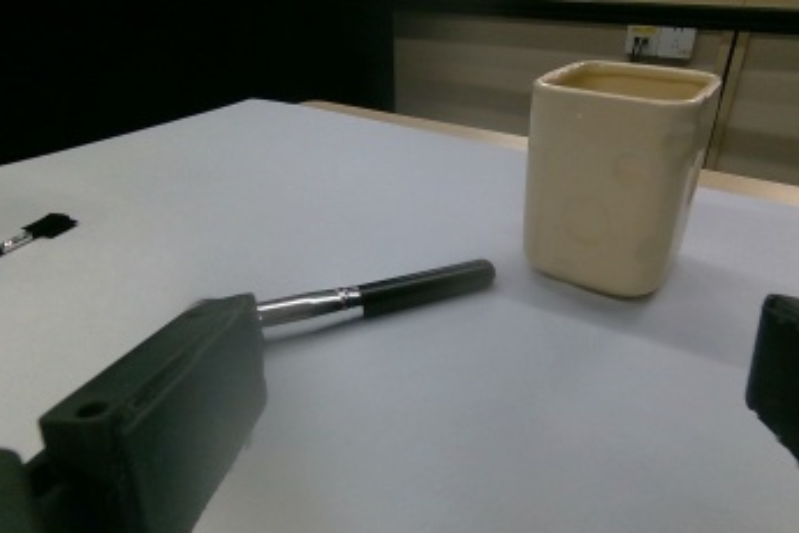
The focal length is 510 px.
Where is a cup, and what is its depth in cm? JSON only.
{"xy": [621, 114], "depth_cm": 22.5}
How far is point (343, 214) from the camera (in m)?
0.373
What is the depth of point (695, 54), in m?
1.315
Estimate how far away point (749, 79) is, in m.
1.285
